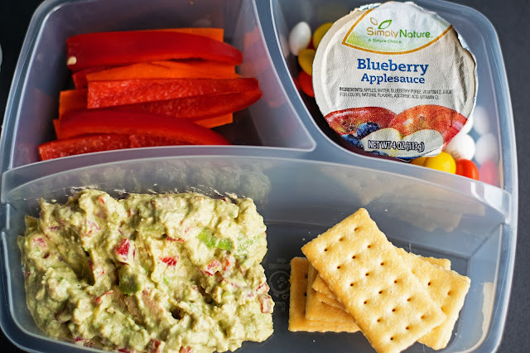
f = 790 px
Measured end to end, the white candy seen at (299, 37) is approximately 1.8 cm.
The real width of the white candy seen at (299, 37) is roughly 1.1 cm.
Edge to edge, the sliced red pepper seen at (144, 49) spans 1.5 cm.
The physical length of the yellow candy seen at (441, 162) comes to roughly 1.5 cm.
